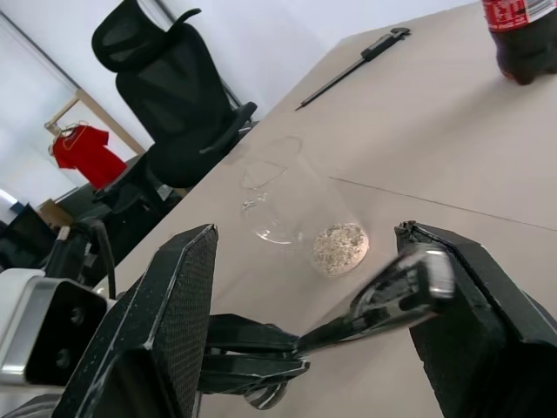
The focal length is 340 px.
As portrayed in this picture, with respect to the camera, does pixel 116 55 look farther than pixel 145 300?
Yes

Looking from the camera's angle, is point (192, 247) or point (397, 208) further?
point (397, 208)

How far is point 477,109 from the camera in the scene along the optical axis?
350 mm

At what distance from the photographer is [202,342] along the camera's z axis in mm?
82

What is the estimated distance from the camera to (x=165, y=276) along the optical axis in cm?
6.8

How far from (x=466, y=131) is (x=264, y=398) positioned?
0.310 meters

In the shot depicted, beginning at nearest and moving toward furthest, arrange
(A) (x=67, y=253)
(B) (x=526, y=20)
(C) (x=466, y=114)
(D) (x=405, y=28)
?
1. (A) (x=67, y=253)
2. (B) (x=526, y=20)
3. (C) (x=466, y=114)
4. (D) (x=405, y=28)

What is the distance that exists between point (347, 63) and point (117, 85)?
87.3 cm

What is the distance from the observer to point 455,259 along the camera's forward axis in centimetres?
7.1

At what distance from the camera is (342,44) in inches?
29.29

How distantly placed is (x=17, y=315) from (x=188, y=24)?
1.027 m

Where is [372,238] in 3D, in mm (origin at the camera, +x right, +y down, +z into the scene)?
(91, 27, 317)

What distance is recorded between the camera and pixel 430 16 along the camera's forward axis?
573 mm

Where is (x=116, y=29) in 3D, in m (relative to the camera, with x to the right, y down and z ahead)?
(-0.466, -0.530, 1.001)

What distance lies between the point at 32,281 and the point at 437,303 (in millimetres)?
160

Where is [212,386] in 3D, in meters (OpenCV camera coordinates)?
(-0.024, 0.070, 0.135)

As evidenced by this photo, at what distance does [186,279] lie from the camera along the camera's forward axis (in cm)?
7.3

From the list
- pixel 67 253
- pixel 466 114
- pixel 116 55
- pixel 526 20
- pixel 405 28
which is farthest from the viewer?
pixel 116 55

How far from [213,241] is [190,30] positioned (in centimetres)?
105.0

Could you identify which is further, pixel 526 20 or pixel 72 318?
pixel 526 20

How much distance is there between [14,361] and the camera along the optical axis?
0.424 ft

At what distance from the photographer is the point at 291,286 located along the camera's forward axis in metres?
0.338

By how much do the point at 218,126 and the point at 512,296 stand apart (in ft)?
3.403
